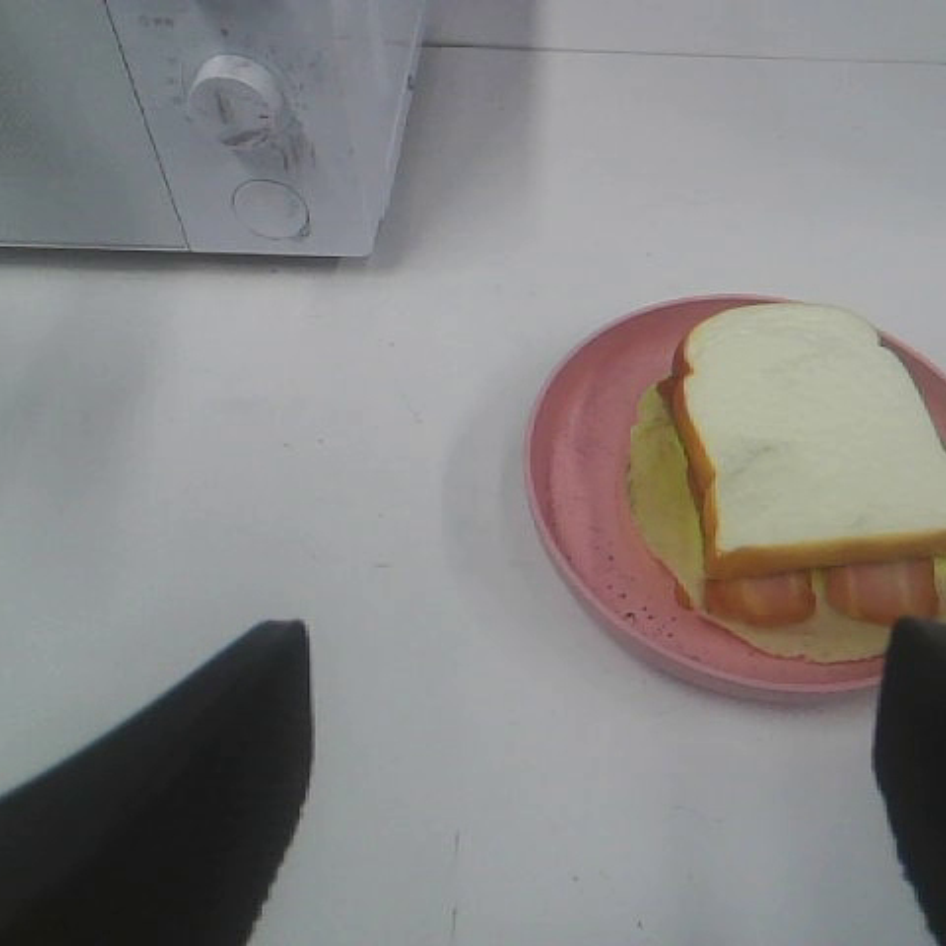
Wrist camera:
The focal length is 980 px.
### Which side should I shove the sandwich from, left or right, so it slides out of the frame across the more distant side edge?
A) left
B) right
B

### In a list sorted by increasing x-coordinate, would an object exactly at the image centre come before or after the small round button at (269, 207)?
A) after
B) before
A

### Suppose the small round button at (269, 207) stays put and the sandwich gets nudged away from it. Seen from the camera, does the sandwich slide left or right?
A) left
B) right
B

